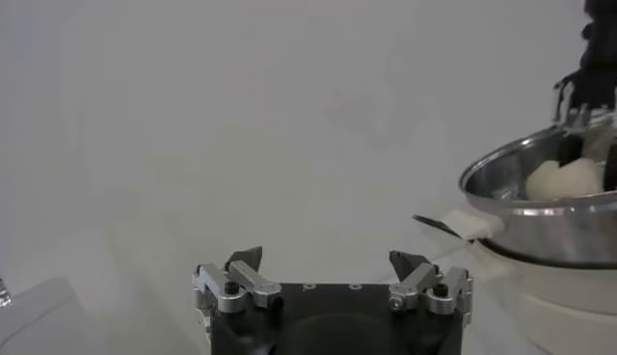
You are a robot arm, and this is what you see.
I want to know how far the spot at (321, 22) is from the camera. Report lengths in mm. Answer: about 630 mm
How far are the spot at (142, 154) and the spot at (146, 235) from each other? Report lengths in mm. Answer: about 184 mm
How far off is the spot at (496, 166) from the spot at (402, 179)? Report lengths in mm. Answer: about 205 mm
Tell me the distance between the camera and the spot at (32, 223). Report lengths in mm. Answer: about 720 mm
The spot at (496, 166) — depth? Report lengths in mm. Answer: about 498 mm
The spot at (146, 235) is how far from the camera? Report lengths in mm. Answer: about 718 mm
